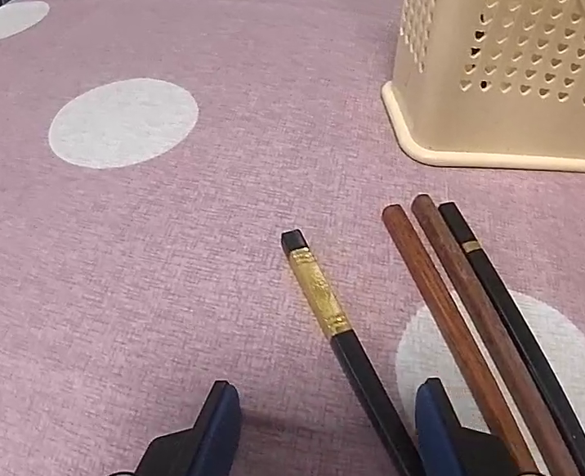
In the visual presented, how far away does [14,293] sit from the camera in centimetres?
14.9

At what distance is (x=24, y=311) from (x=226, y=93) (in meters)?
0.135

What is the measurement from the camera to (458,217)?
0.169 meters

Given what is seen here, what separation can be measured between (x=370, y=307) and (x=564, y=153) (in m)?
0.123

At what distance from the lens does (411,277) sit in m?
0.159

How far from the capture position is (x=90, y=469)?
113mm

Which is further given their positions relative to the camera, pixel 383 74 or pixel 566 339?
pixel 383 74

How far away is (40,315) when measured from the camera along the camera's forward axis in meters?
0.143

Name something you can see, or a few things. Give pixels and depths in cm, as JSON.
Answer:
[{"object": "black chopstick", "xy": [327, 304], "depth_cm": 14.7}]

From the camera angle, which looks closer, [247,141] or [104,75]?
[247,141]

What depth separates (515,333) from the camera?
0.139 metres

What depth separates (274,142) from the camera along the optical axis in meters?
0.203

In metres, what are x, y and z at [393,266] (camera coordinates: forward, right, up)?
(0.162, 0.033, -0.009)

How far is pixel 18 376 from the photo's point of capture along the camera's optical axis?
0.422ft

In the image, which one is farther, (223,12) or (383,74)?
(223,12)

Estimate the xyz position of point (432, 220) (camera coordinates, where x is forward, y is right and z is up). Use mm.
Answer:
(168, 48, 6)

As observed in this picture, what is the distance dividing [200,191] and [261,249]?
1.42 inches

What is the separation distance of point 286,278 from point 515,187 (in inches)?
4.14
